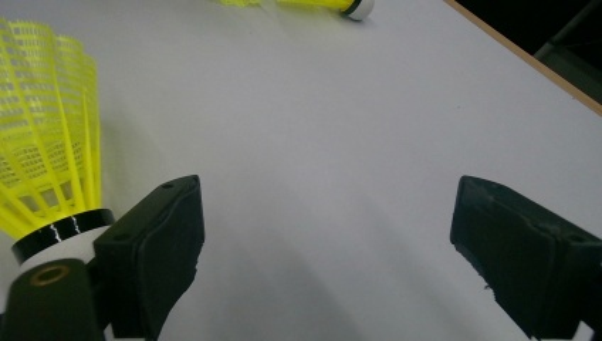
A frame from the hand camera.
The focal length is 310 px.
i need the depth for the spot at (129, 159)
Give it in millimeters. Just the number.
137
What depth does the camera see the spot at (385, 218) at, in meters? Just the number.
0.159
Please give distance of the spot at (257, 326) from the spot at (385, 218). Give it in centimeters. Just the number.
8.2
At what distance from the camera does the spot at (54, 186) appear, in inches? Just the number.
3.6
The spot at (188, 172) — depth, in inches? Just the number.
5.6
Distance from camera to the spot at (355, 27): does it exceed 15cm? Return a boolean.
true
